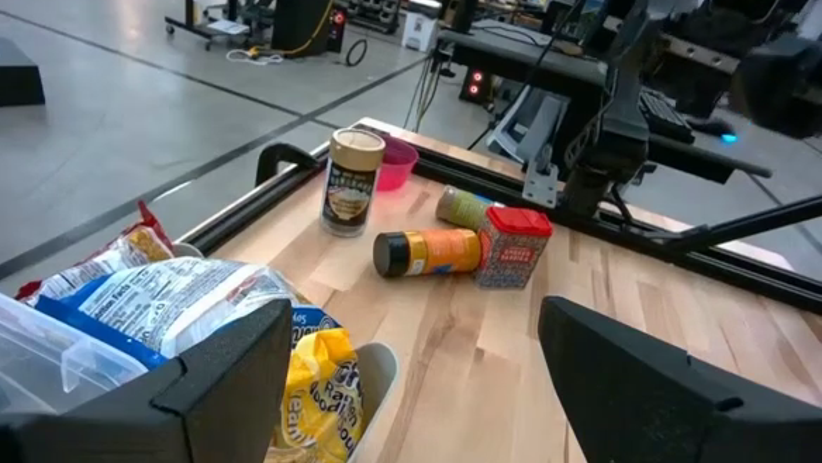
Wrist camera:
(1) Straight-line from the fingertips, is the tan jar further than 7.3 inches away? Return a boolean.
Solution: True
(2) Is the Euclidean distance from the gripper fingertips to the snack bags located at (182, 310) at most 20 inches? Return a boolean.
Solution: True
